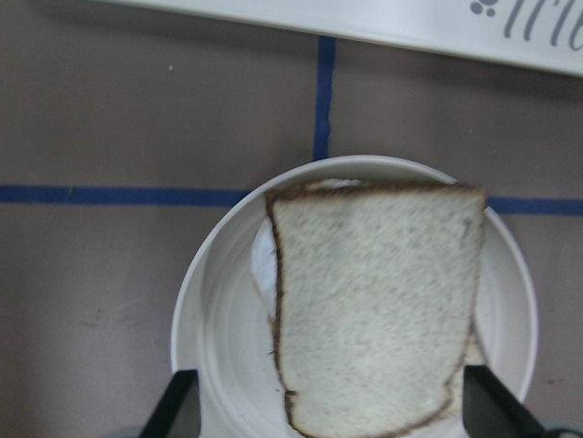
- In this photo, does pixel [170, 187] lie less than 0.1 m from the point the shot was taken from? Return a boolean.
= false
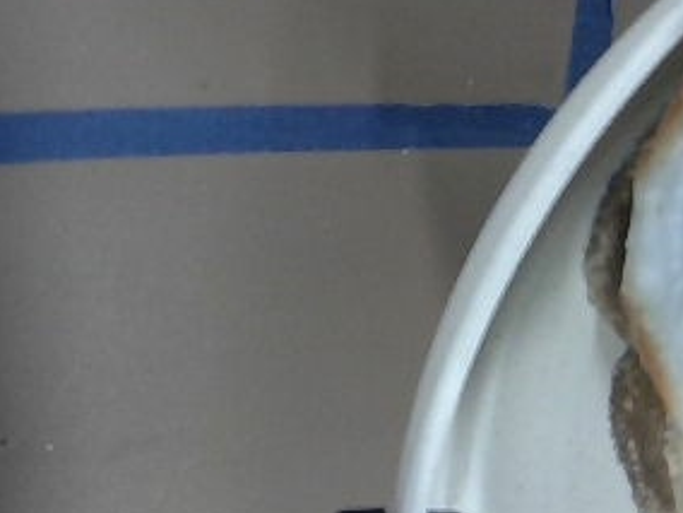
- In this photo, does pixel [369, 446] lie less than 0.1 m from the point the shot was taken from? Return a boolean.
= false
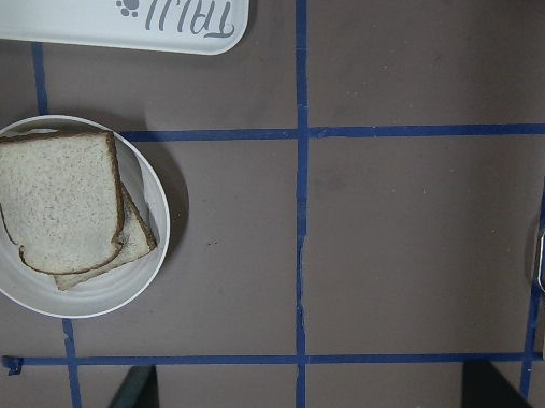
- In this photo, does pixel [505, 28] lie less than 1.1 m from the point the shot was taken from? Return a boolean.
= true
